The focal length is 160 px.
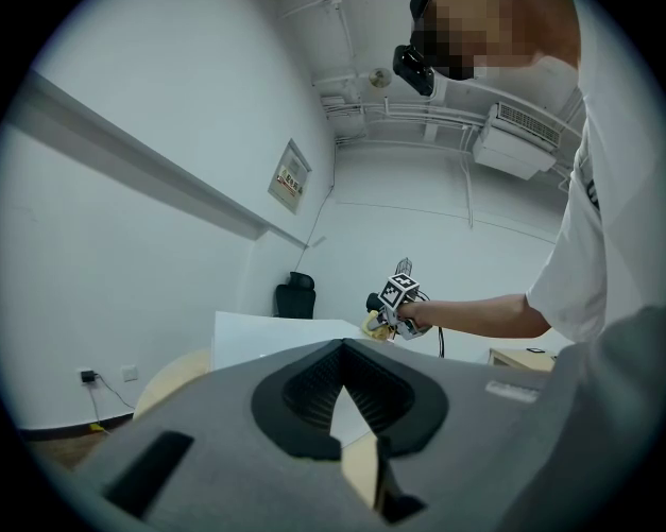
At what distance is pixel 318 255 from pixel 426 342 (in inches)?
60.26

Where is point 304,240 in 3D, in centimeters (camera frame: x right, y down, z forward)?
(-31.5, -28.0, 173.6)

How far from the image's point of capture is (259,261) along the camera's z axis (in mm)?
1258

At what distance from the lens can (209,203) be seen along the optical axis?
33.41 inches

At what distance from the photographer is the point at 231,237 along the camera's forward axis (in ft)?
3.48

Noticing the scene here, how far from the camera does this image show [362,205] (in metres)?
1.83

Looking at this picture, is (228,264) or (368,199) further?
(368,199)

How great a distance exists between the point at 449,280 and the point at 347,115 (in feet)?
7.36

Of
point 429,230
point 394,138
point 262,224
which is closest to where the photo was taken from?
point 262,224

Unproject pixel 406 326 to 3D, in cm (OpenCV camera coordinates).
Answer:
(18.8, 15.8, 37.9)

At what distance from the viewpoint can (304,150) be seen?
4.462ft

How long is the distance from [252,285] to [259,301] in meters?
0.17

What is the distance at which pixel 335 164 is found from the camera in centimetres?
203.3

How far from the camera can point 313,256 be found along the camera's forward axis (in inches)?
75.16

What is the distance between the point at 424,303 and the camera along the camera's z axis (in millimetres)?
369

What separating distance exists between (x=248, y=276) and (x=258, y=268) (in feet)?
0.39

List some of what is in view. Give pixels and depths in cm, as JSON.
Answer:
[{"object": "microwave", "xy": [276, 331], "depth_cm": 35.9}]

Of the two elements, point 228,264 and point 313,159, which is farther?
point 313,159
